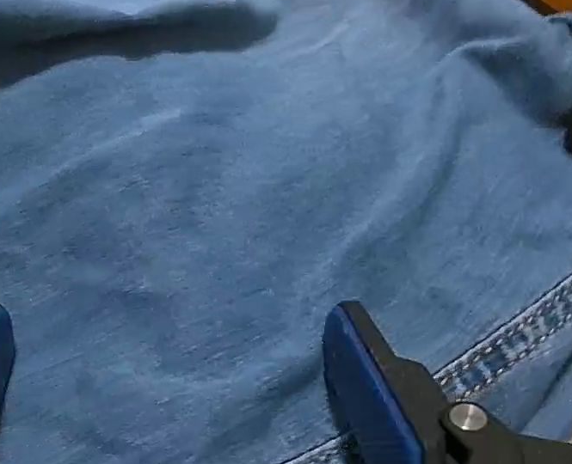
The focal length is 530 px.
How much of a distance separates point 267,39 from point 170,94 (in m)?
0.050

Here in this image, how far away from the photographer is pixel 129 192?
132 mm

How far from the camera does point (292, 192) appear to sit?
142mm

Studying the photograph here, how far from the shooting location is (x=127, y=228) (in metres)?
0.127

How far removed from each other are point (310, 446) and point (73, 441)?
49 millimetres

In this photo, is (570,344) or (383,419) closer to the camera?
(383,419)

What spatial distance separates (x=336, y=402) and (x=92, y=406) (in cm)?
5.2

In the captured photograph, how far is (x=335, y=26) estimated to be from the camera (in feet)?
0.637

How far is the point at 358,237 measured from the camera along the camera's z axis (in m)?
0.136

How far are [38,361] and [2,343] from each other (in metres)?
0.010

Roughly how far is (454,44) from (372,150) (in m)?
0.070

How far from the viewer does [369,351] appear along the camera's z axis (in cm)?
9.9

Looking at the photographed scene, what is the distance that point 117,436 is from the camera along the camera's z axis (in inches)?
3.91

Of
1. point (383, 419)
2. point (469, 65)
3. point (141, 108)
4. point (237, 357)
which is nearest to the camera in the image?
point (383, 419)

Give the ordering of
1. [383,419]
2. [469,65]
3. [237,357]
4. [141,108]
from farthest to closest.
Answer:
[469,65] > [141,108] > [237,357] > [383,419]

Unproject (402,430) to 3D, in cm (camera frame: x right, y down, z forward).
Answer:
(1.9, 3.1, 8.0)

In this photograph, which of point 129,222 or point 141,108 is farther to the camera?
point 141,108

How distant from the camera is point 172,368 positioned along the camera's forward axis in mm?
111

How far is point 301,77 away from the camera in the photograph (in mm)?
171

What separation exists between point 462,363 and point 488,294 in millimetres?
22

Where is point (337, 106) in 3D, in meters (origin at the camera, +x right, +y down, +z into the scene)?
(0.017, -0.039, 0.164)

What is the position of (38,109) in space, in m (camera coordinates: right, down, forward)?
(-0.072, -0.036, 0.141)
